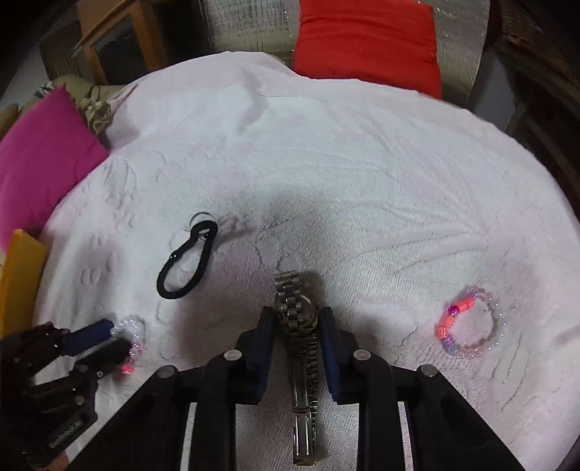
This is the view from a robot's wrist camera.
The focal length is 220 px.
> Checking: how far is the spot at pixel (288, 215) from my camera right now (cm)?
15.9
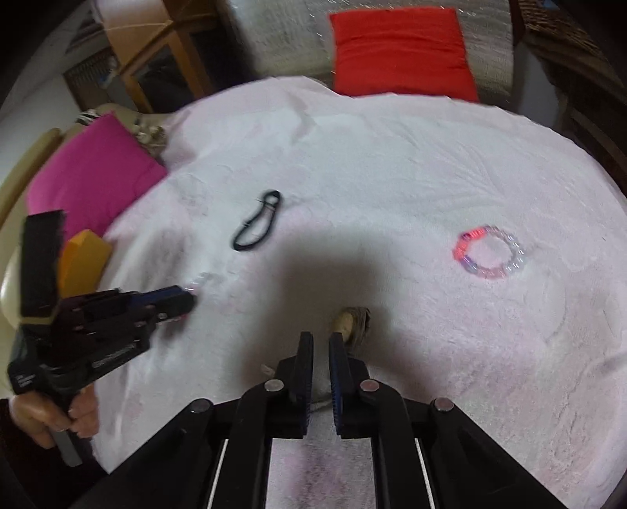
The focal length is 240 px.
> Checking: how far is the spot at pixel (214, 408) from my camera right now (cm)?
6.7
